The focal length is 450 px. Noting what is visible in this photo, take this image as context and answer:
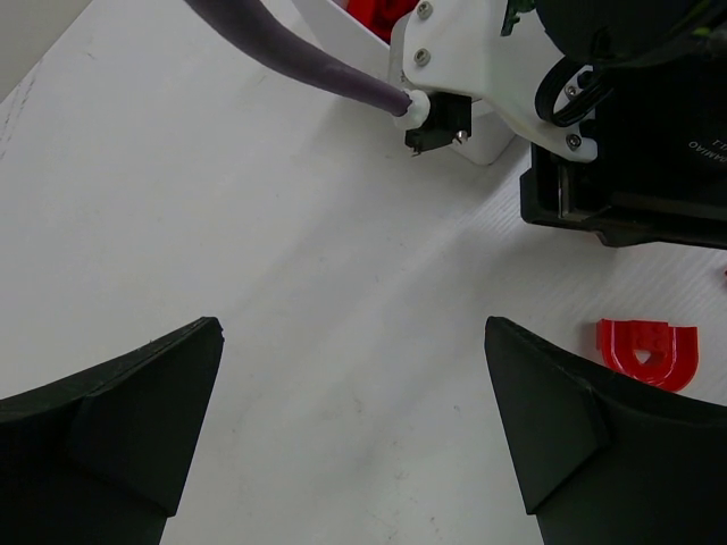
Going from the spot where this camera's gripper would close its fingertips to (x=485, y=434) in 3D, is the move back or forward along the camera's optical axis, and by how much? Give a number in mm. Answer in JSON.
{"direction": "forward", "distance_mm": 116}

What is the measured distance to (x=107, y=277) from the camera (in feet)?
1.278

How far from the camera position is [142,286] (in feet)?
1.229

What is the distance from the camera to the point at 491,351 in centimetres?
14.4

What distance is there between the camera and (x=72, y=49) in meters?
0.481

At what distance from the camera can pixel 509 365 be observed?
125 mm

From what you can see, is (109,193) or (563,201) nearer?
(563,201)

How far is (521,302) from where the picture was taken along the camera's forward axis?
27.6cm

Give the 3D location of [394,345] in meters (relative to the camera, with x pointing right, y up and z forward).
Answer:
(0.018, -0.044, 0.295)

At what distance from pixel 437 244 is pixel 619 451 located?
0.236 meters

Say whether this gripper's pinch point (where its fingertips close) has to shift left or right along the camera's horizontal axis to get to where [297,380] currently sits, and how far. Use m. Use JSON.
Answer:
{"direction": "left", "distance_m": 0.043}

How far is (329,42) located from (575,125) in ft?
0.635

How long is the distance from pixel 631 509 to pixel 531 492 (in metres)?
0.044

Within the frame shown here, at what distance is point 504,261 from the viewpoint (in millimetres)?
285

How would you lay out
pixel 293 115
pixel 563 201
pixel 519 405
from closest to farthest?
1. pixel 519 405
2. pixel 563 201
3. pixel 293 115

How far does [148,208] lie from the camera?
39.3 cm

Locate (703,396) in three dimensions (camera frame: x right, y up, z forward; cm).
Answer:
(18.1, -6.3, 23.5)

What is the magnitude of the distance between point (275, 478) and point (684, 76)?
303mm

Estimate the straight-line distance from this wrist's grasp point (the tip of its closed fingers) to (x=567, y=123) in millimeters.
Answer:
104

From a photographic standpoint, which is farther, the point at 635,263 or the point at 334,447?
the point at 334,447

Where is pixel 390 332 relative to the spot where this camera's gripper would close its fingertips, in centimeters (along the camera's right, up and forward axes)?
(2.1, -1.9, 14.8)

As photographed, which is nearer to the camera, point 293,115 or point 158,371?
point 158,371

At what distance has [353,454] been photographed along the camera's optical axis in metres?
0.287

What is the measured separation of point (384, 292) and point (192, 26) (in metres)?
0.337

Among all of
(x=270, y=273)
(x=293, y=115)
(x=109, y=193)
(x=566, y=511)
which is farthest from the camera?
(x=109, y=193)

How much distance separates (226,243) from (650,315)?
29.8cm

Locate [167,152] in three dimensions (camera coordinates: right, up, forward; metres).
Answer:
(-0.181, 0.115, 0.401)
